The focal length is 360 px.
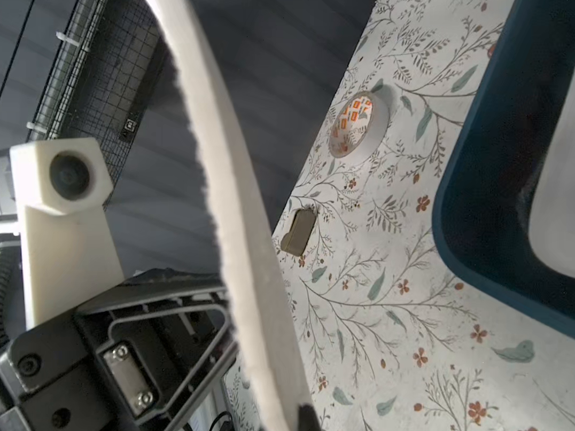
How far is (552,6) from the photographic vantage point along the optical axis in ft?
0.794

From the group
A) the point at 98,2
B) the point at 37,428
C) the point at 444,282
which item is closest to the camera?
the point at 37,428

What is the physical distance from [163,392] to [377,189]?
33.0 centimetres

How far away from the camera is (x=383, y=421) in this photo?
30.7cm

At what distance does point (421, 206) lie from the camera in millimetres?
353

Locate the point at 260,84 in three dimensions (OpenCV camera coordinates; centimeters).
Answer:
(-4.7, -21.4, 63.3)

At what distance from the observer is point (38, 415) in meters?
0.134

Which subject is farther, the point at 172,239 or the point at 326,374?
the point at 172,239

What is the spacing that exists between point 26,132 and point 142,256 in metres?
0.246

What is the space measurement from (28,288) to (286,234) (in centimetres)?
39.3

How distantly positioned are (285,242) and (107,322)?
385 mm

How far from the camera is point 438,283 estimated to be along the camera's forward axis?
306 millimetres

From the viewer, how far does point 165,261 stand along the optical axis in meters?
0.664

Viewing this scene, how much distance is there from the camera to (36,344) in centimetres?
14.0

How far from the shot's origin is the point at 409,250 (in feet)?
1.140

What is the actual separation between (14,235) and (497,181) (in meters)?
0.280

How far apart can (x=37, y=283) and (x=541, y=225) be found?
249 mm

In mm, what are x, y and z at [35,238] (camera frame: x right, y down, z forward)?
(-104, 9, 151)

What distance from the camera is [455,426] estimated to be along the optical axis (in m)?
0.255

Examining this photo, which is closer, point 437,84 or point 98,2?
point 437,84

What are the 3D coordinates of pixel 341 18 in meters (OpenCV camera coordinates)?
(0.098, -0.330, 0.648)

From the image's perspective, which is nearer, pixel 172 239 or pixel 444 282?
pixel 444 282

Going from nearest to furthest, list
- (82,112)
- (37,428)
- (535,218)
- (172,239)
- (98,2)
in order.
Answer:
(37,428), (535,218), (98,2), (82,112), (172,239)
